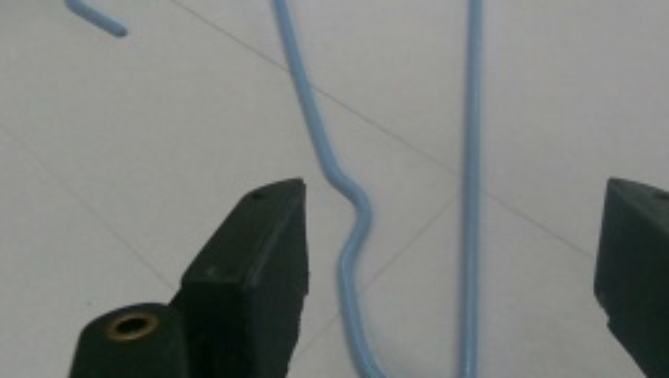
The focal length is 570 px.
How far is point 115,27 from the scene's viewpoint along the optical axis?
0.26 metres

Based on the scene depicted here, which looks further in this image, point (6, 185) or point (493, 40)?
point (493, 40)

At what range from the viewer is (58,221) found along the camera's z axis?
0.20 m

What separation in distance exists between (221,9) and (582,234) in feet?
0.62

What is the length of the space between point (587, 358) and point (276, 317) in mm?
111

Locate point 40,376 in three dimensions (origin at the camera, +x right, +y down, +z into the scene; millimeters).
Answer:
(-82, 53, 168)

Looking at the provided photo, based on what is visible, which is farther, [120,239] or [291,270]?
[120,239]

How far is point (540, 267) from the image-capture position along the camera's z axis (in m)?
0.17

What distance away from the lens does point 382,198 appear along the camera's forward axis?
193 mm

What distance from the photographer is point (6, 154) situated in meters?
0.22

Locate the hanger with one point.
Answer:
(473, 182)

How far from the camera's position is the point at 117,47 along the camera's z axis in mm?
257

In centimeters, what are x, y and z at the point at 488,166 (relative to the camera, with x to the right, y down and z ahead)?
(5.5, -0.8, 19.6)

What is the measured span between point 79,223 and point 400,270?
0.359ft

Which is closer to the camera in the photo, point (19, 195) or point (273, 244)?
point (273, 244)

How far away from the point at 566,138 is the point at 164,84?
6.33 inches

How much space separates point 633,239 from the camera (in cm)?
8.3

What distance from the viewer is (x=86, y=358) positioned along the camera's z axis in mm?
64
